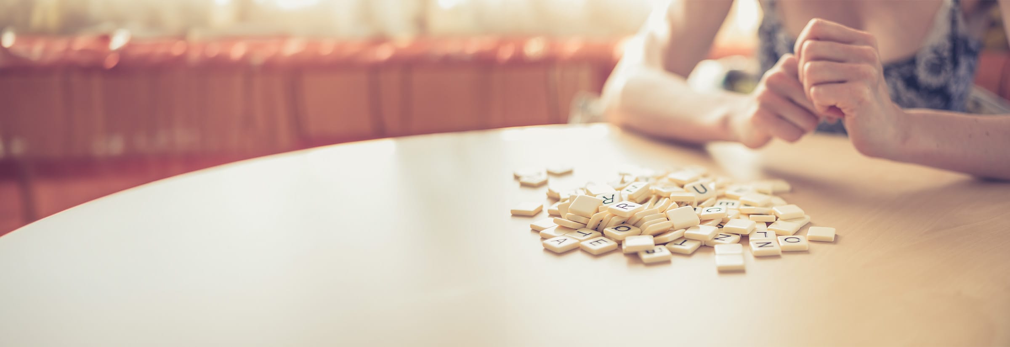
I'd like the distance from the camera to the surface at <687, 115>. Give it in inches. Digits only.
32.1
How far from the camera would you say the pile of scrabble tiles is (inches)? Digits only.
21.6
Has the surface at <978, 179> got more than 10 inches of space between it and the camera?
yes
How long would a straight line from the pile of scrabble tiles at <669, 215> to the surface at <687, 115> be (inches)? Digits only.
11.4
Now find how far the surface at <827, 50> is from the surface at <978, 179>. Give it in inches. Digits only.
6.8
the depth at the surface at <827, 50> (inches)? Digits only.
25.0
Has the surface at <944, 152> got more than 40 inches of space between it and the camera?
no
